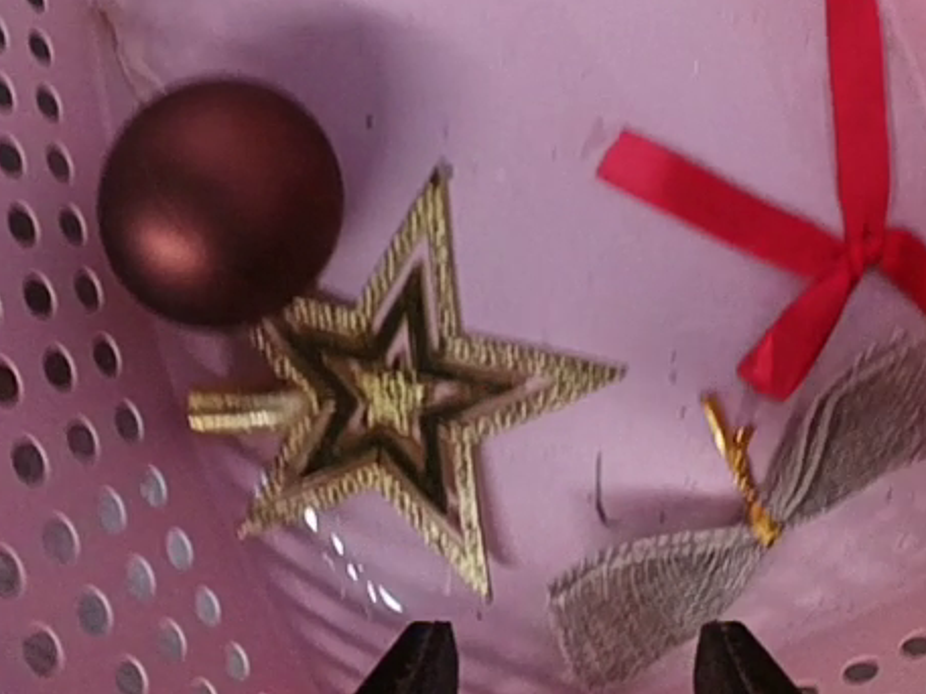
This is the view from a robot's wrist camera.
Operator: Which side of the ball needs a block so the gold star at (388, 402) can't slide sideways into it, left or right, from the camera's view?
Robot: right
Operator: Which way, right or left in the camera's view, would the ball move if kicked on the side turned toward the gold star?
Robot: left
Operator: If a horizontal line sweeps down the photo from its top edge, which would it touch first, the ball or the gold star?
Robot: the ball
